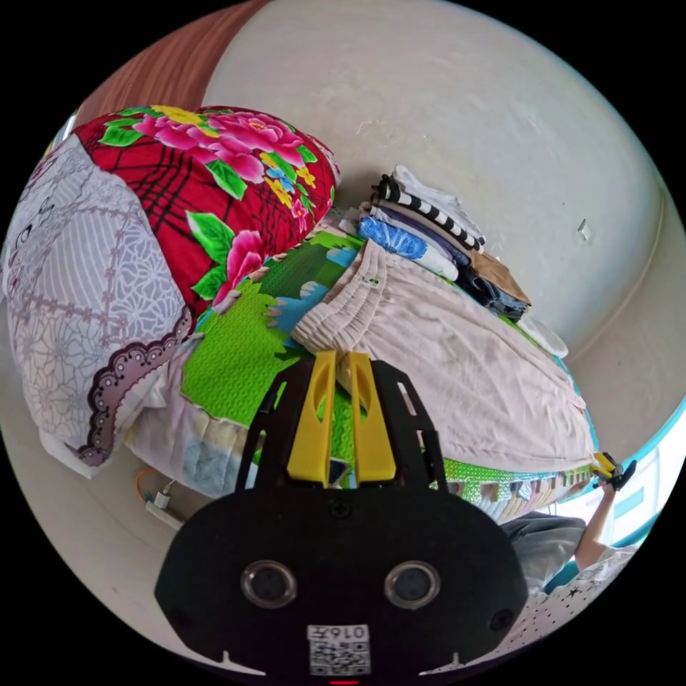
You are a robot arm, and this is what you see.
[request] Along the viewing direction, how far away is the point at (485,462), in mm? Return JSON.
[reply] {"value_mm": 237}
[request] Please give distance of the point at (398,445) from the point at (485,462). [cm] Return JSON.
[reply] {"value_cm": 29.5}
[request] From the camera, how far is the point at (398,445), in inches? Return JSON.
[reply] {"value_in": 2.7}
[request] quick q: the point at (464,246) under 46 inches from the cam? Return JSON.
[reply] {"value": true}
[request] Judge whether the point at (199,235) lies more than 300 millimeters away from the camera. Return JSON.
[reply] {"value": false}
